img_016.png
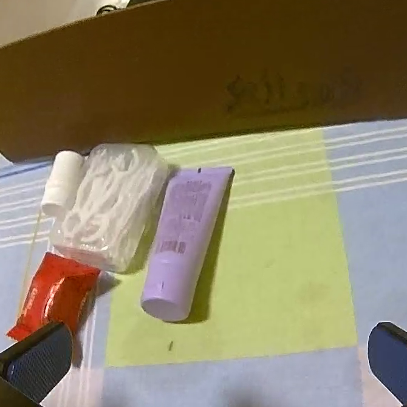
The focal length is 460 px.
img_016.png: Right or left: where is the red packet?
left
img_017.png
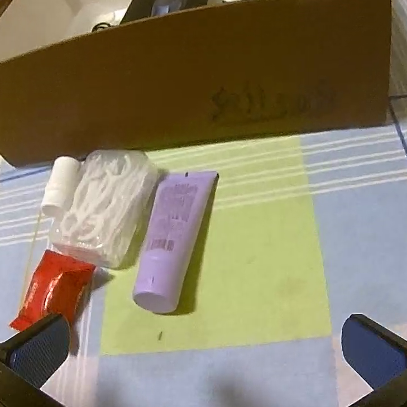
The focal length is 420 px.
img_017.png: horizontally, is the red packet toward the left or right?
left
